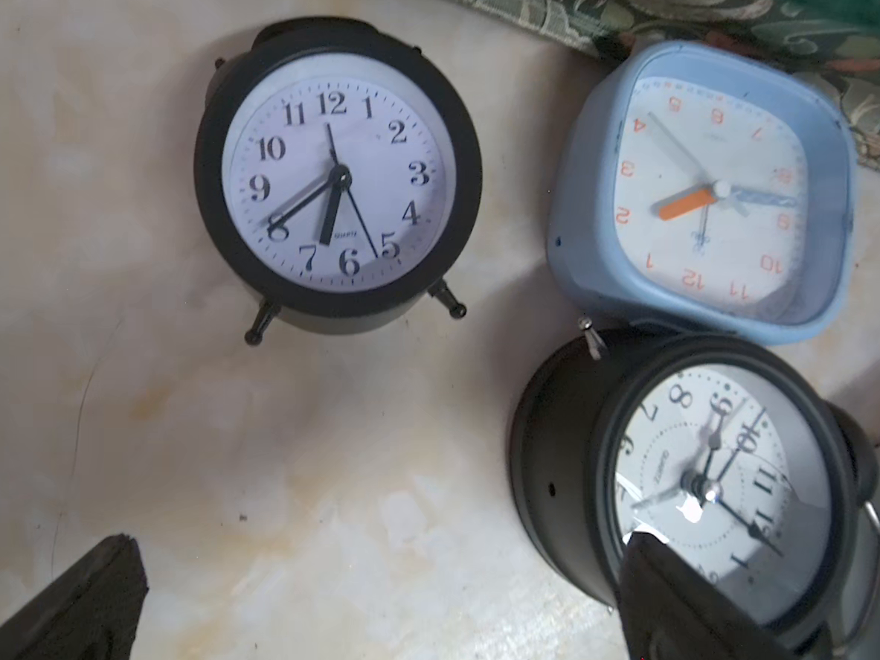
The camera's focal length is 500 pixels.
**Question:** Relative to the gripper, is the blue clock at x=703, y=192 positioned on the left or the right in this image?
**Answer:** right

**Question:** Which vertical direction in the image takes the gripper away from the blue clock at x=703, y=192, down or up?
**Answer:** down

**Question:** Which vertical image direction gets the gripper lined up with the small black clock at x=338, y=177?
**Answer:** up

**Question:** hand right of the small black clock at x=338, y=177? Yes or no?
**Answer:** yes

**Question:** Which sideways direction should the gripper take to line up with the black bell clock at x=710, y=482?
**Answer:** right

